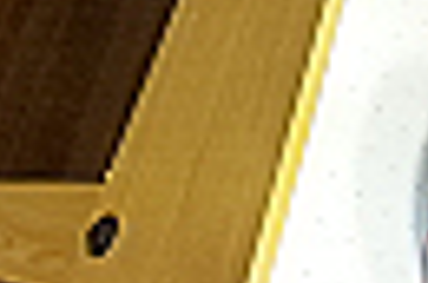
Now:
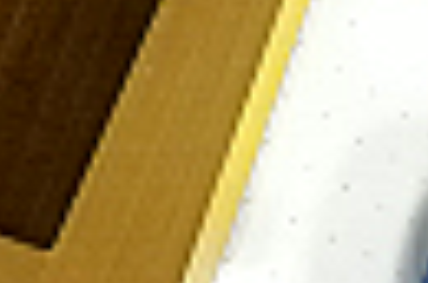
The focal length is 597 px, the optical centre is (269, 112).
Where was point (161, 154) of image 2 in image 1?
[229, 76]
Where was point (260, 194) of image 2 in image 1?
[320, 106]
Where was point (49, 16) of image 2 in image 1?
out of view
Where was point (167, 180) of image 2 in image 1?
[243, 94]
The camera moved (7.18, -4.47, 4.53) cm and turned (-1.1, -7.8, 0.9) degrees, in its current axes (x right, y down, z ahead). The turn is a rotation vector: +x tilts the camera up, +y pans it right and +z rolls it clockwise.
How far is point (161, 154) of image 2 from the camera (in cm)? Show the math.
Match in image 1: (229, 76)
Lens distortion: small
Corrected for the turn = (229, 76) rotated by (1.1, 7.8, -0.9) degrees = (310, 64)
Disparity in x = 310 - 161 = 149 px
Pixels from centre = 310 - 269 = 41 px
Depth = (focal length × move right - pixels from centre × move ahead) / disparity = (597 × 7.18 - 41 × 4.53) / 149 = (4286.46 - 185.73) / 149 = 4100.73 / 149 = 27.5 cm
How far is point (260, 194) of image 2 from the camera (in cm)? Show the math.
Match in image 1: (320, 106)
Lens distortion: small
Corrected for the turn = (320, 106) rotated by (1.1, 7.8, -0.9) degrees = (403, 93)
Disparity in x = 403 - 260 = 143 px
Pixels from centre = 403 - 269 = 134 px
Depth = (focal length × move right - pixels from centre × move ahead) / disparity = (597 × 7.18 - 134 × 4.53) / 143 = (4286.46 - 607.02) / 143 = 3679.44 / 143 = 25.7 cm
